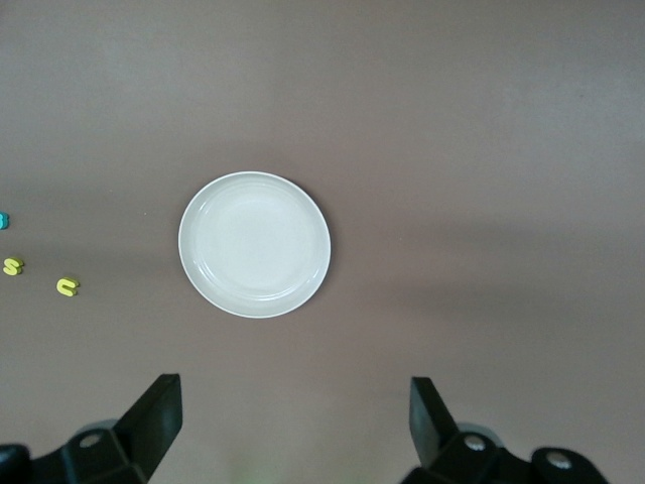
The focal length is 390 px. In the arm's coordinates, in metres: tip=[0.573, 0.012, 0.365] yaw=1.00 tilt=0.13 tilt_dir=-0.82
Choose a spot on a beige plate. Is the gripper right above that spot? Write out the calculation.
Beige plate: at (254, 244)
Where the gripper would land: (322, 224)
Gap right in the image ≈ -0.093 m
Gap up in the image ≈ -0.031 m
Image right, in the arm's axes = (cos(yaw), sin(yaw)) = (cos(1.00), sin(1.00)) = (0.540, 0.841)
Image up, in the arm's axes = (-sin(yaw), cos(yaw)) = (-0.841, 0.540)
Move = gap right × image right + gap up × image up = -0.093 × (0.540, 0.841) + (-0.031) × (-0.841, 0.540) = (-0.024, -0.095) m
Goal = tip + move = (0.573, 0.012) + (-0.024, -0.095) = (0.549, -0.083) m
Length of the move = √((-0.024)² + (-0.095)²) = 0.098 m
Lined up (within 0.02 m)? 0.098 ≥ 0.02, so no
